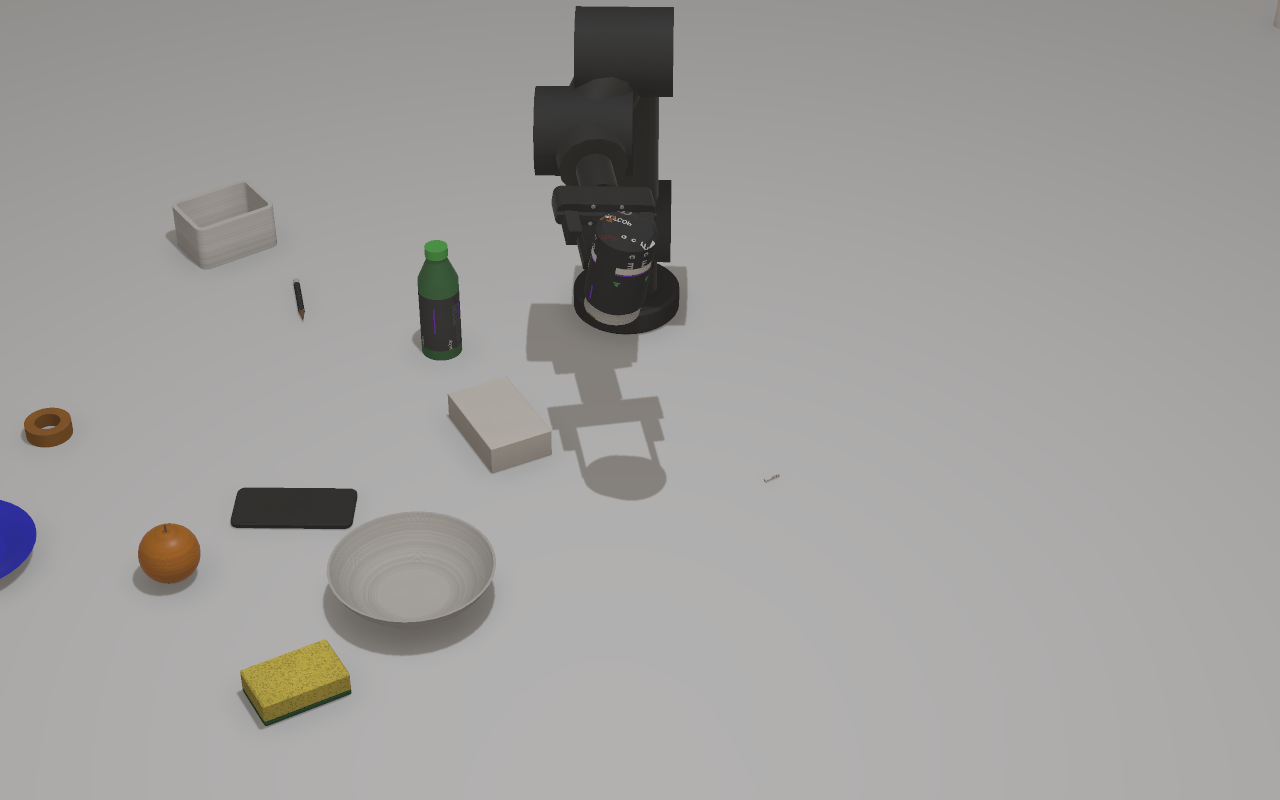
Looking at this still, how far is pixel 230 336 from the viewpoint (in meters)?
2.975

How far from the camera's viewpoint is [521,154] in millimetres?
3361

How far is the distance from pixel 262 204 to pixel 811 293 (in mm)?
784

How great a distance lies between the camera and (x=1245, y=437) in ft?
9.200

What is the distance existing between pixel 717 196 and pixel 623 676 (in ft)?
3.346

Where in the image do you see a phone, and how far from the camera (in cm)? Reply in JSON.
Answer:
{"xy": [294, 508], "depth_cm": 267.3}

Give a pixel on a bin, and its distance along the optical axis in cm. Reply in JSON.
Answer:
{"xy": [224, 224], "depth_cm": 308.2}

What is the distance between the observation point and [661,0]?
12.384ft

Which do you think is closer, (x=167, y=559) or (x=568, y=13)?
(x=167, y=559)

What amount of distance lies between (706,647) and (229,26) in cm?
167.9

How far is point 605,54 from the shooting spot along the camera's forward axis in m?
2.645

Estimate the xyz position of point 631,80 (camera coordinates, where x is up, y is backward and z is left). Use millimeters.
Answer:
(382, -2662, 10)

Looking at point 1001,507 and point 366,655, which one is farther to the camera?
point 1001,507

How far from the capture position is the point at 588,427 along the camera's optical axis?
9.241 feet

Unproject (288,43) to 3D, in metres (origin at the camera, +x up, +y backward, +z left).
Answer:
(0.584, -3.646, 0.576)

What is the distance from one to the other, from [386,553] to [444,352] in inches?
16.10

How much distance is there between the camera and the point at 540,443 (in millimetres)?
2751

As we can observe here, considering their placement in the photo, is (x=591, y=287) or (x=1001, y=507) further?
(x=1001, y=507)

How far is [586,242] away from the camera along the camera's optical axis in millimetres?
2911
